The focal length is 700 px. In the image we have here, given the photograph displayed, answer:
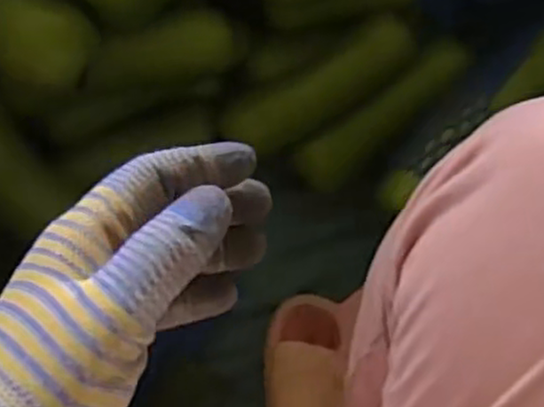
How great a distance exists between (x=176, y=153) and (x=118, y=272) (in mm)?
61

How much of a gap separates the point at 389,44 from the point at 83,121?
0.969ft

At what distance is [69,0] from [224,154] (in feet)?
0.999

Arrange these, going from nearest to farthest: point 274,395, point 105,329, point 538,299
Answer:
point 105,329 → point 538,299 → point 274,395

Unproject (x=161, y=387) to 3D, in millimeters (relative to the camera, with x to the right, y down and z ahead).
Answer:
(-99, 157, 636)

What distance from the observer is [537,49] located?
0.664m

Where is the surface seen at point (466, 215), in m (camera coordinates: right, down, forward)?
(0.090, 0.004, 0.349)

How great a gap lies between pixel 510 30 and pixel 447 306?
0.398 metres

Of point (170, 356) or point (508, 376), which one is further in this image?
point (170, 356)

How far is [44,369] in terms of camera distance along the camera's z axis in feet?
0.691

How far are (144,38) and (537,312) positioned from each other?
1.164 feet

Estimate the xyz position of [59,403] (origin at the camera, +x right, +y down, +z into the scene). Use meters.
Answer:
(-0.063, 0.058, 0.210)

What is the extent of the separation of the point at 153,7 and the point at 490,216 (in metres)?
0.336

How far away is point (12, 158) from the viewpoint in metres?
0.595

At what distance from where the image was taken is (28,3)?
49.9cm

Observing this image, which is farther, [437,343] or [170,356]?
[170,356]

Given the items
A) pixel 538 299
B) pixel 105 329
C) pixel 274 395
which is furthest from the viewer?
pixel 274 395

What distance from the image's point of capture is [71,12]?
20.23 inches

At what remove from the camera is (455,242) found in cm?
35.0

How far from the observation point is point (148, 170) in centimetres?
26.2

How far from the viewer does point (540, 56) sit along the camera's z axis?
66.4 cm

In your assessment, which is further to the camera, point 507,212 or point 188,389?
point 188,389

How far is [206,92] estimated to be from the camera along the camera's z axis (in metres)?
0.685
